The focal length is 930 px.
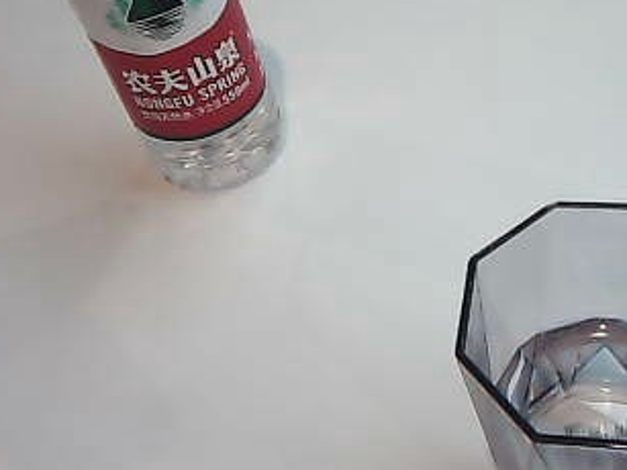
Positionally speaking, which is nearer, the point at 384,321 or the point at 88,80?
the point at 384,321

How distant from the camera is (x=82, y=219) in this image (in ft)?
1.51

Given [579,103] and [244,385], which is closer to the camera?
[244,385]

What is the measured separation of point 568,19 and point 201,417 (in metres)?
0.28

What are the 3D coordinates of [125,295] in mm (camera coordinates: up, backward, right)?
(-26, -425, -81)

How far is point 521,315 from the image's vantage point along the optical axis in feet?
1.01

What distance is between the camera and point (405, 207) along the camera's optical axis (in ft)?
1.38

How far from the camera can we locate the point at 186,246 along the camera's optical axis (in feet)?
1.43

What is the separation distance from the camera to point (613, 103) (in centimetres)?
43.3

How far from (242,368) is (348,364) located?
0.142 feet

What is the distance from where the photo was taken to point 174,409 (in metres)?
0.38

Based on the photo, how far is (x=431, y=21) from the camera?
1.643 ft

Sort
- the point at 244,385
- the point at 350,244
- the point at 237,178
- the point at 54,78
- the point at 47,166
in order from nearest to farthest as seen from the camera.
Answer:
the point at 244,385 < the point at 350,244 < the point at 237,178 < the point at 47,166 < the point at 54,78

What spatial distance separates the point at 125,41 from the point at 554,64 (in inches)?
8.38

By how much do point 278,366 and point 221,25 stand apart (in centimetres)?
14.2

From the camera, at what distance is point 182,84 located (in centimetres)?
39.7

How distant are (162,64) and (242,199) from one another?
0.279ft

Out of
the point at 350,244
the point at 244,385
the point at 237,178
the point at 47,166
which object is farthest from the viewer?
the point at 47,166

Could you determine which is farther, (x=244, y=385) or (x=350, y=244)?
(x=350, y=244)

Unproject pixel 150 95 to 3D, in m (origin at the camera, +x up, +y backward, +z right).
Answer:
(0.059, -0.402, -0.068)

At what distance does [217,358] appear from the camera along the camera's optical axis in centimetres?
39.3

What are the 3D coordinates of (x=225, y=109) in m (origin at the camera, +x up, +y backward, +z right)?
(0.056, -0.416, -0.039)

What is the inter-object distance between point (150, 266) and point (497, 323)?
0.612 feet
